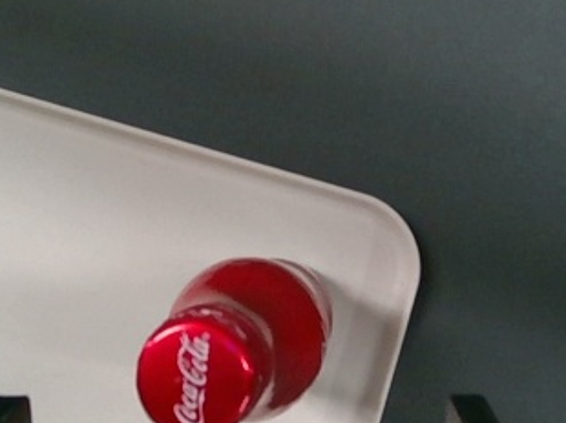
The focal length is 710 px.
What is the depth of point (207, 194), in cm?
34.2
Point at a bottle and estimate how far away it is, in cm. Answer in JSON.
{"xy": [238, 349], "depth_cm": 15.3}
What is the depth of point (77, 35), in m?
0.36
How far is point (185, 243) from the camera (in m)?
0.34
